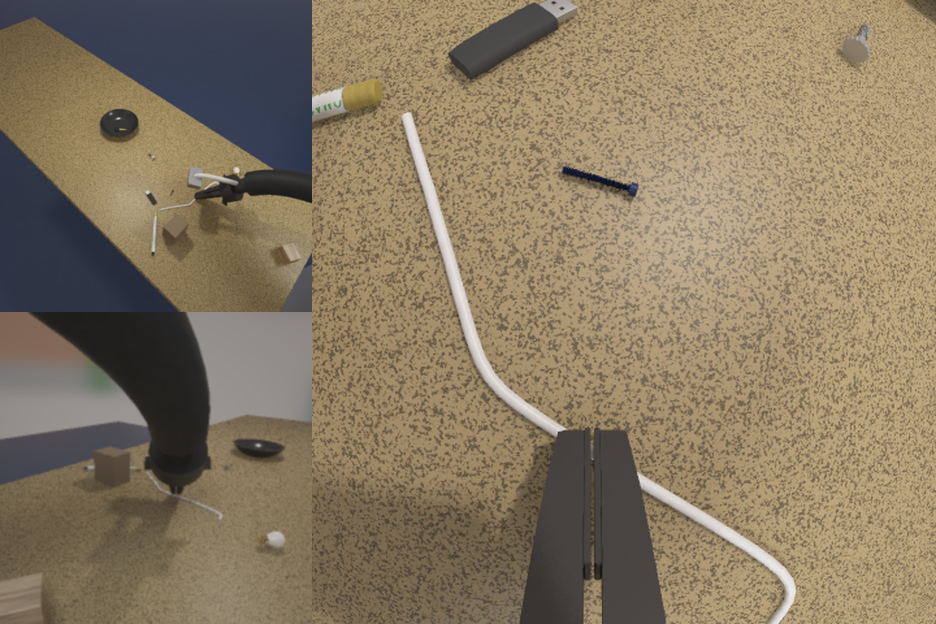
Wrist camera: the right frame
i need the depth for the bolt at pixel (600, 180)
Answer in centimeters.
Somewhere near 12.5 centimeters.
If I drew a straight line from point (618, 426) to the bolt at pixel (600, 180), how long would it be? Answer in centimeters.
7.7 centimeters or so.
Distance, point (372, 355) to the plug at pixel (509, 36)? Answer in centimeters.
roughly 12.4 centimeters
